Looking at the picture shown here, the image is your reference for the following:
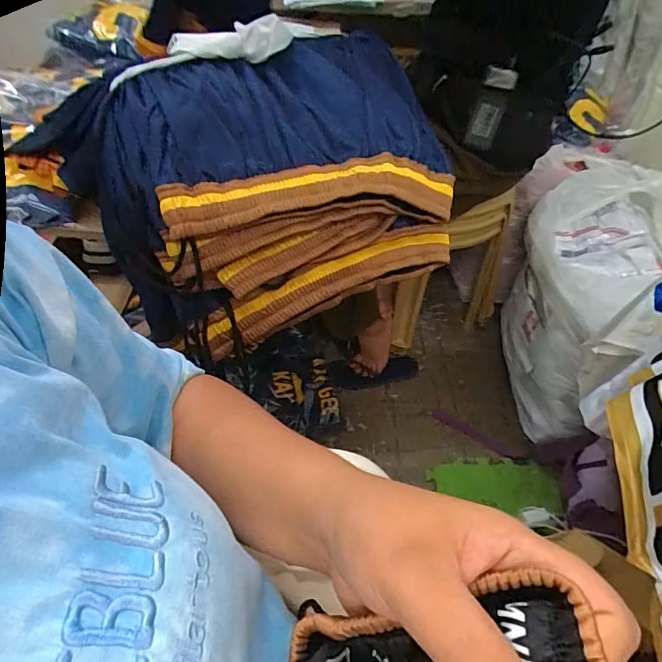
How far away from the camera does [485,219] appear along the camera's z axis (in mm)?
994

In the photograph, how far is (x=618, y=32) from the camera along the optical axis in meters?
1.112

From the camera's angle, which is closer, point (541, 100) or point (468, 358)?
point (541, 100)

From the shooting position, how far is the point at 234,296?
1.550 ft

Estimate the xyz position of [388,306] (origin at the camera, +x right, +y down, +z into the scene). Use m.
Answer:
(0.133, -0.057, 1.106)

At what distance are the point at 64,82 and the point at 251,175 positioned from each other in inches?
18.69

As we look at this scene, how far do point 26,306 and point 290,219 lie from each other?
0.919 ft

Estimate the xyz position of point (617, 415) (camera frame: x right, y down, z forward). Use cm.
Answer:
(27.6, 8.1, 45.8)

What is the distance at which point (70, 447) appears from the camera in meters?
0.172

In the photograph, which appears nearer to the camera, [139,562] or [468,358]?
[139,562]

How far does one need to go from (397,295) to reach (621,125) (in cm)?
74.9

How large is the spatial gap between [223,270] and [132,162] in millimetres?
121

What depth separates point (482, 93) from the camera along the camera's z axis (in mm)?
738

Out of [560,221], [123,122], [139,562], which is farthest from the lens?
[560,221]

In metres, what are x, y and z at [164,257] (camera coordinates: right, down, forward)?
(-0.158, -0.070, 0.450)

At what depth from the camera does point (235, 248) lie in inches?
17.60

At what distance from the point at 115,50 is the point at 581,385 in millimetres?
922

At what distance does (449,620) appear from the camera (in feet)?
0.483

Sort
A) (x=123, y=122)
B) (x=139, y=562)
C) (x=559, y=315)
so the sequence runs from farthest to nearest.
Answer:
1. (x=559, y=315)
2. (x=123, y=122)
3. (x=139, y=562)

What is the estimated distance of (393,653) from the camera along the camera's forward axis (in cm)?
19.1

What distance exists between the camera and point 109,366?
251mm

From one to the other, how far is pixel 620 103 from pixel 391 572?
1403mm

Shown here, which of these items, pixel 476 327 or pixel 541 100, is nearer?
pixel 541 100
